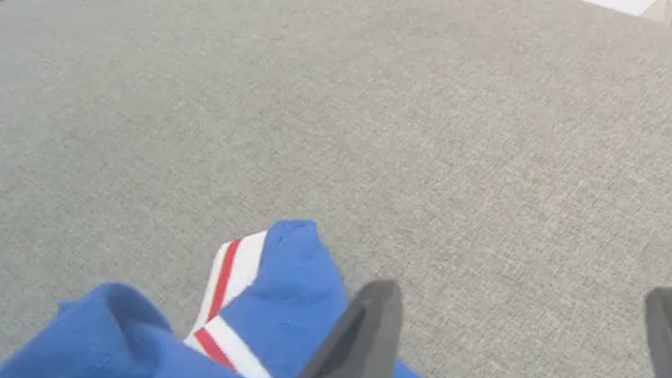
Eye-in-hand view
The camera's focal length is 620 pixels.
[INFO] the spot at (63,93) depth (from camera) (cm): 40.5
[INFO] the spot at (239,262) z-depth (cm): 25.2
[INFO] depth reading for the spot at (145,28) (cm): 44.6
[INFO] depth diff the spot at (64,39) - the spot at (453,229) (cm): 20.7
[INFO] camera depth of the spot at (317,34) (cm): 39.5
